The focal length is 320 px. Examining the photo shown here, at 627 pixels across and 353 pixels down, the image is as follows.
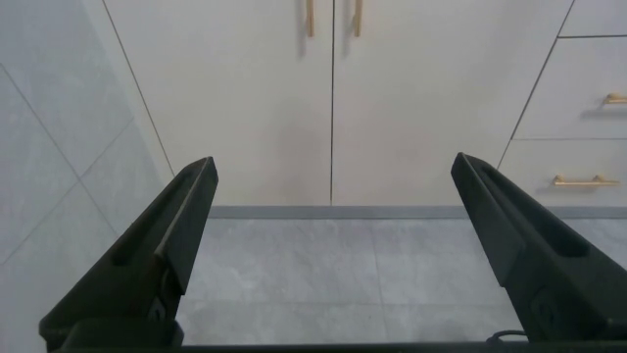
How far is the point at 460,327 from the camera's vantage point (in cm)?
70.4

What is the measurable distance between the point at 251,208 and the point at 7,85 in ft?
2.010

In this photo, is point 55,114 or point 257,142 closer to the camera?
point 55,114

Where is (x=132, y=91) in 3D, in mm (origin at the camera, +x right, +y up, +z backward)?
(-358, 176, -622)

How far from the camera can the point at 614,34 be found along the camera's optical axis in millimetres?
534

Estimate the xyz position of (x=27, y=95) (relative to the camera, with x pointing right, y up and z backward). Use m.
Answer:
(-0.385, 0.114, -0.419)

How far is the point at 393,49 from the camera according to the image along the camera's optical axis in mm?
558

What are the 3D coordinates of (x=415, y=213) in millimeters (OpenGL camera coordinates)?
(305, -97, -931)

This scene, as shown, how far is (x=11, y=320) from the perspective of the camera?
1.295ft

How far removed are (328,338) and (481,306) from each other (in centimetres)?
37.1

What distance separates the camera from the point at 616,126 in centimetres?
65.8

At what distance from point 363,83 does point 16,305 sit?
62.8cm

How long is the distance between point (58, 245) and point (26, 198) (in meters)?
0.089

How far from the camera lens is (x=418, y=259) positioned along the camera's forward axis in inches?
32.95

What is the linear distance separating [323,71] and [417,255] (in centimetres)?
54.8

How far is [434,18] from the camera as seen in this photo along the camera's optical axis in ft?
1.709

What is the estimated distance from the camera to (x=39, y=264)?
0.435 metres

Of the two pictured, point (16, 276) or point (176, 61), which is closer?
point (16, 276)

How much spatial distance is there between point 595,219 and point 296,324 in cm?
93.2

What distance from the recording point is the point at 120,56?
57.4 cm

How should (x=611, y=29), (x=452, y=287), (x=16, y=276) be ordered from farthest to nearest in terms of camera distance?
(x=452, y=287), (x=611, y=29), (x=16, y=276)

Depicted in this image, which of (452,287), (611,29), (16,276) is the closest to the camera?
(16,276)

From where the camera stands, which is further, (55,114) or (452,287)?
(452,287)
